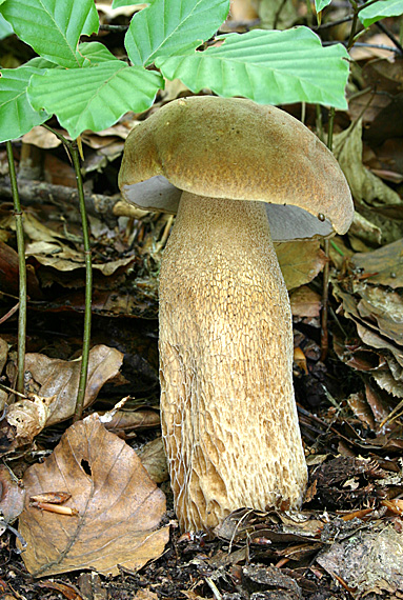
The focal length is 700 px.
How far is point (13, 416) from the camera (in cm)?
30.3
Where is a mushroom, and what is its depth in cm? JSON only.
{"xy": [229, 292], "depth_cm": 30.5}
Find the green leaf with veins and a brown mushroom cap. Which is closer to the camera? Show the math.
Green leaf with veins: pixel (266, 67), depth ~ 23.0 cm
Brown mushroom cap: pixel (237, 163), depth ~ 27.1 cm
Depths: 23.0 < 27.1
Closer to the camera: green leaf with veins
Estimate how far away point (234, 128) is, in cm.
27.7
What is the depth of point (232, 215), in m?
0.313
